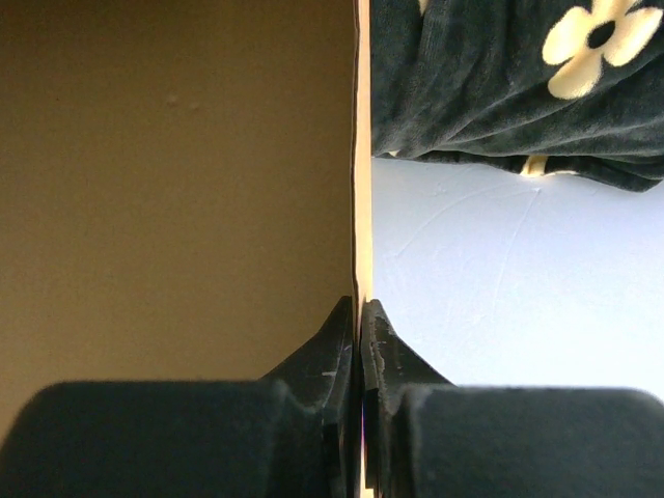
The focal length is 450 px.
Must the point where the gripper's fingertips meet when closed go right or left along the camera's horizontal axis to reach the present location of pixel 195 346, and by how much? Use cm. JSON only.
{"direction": "left", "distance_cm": 6.1}

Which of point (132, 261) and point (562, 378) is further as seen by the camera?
point (562, 378)

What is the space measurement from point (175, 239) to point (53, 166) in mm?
57

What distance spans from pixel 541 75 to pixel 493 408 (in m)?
0.44

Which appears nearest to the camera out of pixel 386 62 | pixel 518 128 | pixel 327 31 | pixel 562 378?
pixel 327 31

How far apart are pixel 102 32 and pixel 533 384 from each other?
0.55 m

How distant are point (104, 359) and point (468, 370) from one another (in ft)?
1.54

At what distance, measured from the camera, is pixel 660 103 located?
15.63 inches

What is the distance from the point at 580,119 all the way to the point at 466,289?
0.24 m

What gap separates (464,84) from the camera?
394 millimetres

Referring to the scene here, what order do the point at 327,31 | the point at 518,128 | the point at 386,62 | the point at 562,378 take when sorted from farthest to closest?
1. the point at 562,378
2. the point at 518,128
3. the point at 386,62
4. the point at 327,31

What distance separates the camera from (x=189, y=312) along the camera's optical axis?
0.18 m

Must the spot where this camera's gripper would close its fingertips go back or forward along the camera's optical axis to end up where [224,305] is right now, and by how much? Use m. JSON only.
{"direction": "forward", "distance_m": 0.026}

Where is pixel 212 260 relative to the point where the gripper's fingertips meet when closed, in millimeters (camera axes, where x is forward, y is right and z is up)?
(26, -54, 15)

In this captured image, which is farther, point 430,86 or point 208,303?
point 430,86

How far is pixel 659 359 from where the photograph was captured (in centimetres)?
50.9

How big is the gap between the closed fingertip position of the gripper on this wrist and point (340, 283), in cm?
1.9

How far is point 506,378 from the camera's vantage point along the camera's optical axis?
0.54m

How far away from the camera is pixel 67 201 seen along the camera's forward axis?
0.18 meters

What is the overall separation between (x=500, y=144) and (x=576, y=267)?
0.19m

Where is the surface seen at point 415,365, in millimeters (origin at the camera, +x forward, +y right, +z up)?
(87, 17, -23)

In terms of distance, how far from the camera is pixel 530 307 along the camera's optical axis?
54.9cm

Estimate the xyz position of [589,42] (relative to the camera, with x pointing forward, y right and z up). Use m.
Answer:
(0.373, 0.223, 0.179)

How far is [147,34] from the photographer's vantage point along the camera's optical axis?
6.91 inches

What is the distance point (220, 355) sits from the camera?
0.576 ft

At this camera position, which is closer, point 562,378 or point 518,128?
point 518,128

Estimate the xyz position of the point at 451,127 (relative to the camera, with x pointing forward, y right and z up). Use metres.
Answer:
(0.429, 0.116, 0.118)
